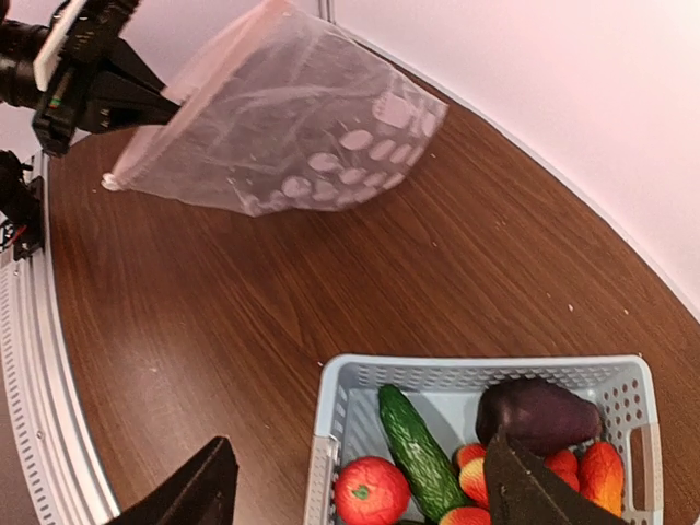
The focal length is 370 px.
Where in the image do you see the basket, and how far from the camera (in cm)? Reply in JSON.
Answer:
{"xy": [328, 438], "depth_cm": 24.7}

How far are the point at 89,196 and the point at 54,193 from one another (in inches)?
4.30

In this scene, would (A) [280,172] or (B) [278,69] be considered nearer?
(B) [278,69]

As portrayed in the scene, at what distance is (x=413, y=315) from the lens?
0.38 metres

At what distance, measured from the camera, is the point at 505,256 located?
420mm

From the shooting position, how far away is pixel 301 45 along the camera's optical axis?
0.22 metres

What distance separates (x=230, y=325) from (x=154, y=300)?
108 millimetres

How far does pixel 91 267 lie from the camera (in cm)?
42.3

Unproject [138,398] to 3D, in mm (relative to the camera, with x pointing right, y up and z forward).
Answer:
(-234, -149, 335)

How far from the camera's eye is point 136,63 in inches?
7.41

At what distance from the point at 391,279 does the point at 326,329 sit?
9.0 cm

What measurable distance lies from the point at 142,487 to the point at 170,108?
1.153 ft

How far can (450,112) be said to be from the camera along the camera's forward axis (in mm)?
568

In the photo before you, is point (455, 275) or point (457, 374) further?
point (455, 275)

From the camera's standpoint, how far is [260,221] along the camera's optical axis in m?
0.45

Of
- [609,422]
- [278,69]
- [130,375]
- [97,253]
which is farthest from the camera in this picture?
[97,253]

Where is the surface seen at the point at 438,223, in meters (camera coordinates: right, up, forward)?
(0.101, 0.045, 0.446)

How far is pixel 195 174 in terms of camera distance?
0.26 meters
